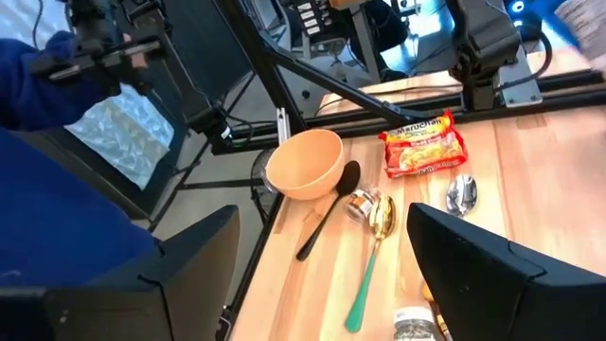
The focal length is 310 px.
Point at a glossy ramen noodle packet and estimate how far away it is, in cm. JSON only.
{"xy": [426, 148], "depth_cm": 50.9}
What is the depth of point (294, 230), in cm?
54.6
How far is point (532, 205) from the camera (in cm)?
40.7
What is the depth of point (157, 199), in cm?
239.5
